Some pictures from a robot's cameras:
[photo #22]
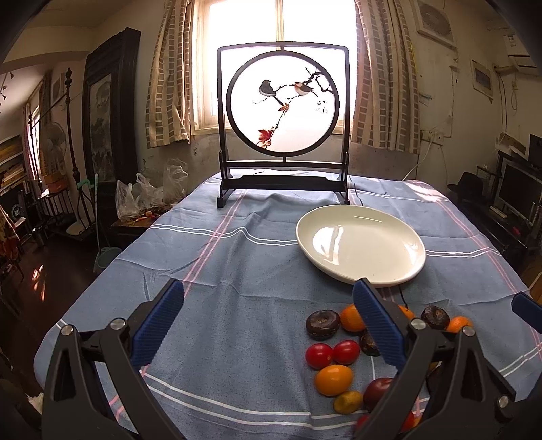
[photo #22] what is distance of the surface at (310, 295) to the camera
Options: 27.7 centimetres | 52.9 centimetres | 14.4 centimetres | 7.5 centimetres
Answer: 27.7 centimetres
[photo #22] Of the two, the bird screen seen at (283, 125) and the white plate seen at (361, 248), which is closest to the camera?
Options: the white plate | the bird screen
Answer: the white plate
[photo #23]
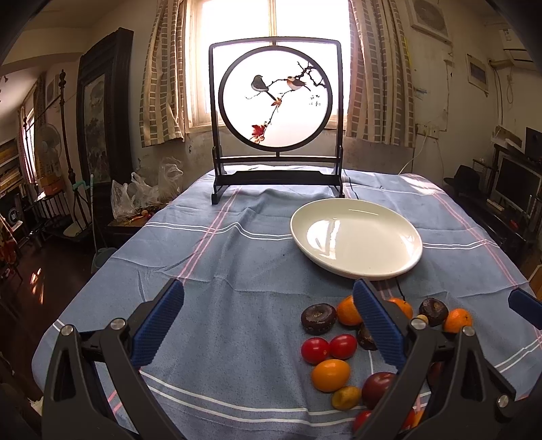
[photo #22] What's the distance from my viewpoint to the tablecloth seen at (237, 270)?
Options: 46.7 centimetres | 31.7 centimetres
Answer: 31.7 centimetres
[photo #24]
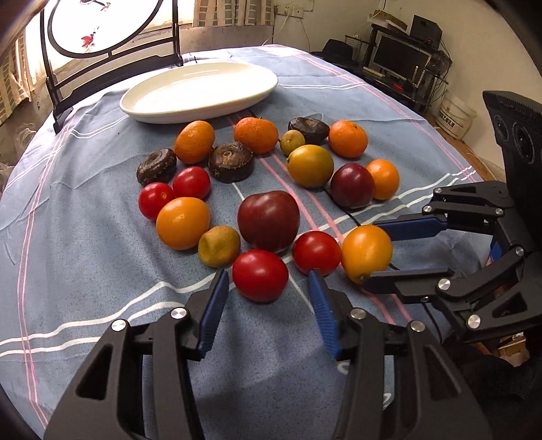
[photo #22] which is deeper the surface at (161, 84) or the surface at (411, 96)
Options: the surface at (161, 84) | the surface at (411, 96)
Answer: the surface at (161, 84)
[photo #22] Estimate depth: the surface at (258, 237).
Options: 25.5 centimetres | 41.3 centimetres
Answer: 41.3 centimetres
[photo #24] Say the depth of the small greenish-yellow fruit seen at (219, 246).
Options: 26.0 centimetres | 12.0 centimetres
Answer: 12.0 centimetres
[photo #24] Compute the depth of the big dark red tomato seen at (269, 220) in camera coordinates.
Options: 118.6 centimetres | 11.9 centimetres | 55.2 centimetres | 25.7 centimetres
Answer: 11.9 centimetres
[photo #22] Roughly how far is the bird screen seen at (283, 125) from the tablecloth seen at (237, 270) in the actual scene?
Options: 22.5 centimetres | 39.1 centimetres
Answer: 39.1 centimetres
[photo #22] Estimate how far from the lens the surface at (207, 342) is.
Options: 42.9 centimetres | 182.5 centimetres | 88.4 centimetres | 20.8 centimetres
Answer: 20.8 centimetres
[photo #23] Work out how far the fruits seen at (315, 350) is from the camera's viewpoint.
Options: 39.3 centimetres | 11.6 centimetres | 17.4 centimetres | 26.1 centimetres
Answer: 17.4 centimetres
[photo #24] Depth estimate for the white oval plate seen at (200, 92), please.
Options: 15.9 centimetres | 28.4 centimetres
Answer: 28.4 centimetres
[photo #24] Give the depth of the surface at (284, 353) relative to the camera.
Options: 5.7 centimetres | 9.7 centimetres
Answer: 9.7 centimetres
